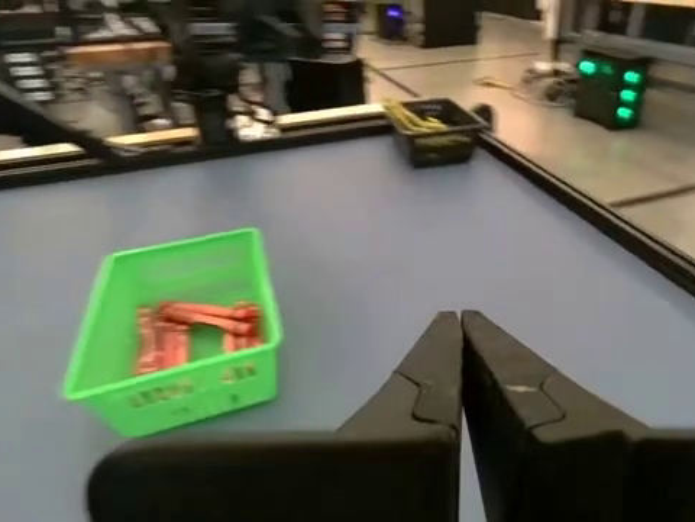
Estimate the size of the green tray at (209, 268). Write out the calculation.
Physical size ~ 11.8 cm
Opposite edges: (73, 354), (279, 316)
Size in the image = sqrt((279 - 73)**2 + (354 - 316)**2) = 209 px
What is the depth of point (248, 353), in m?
0.268
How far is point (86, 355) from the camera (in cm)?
27.4
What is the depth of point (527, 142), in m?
3.050
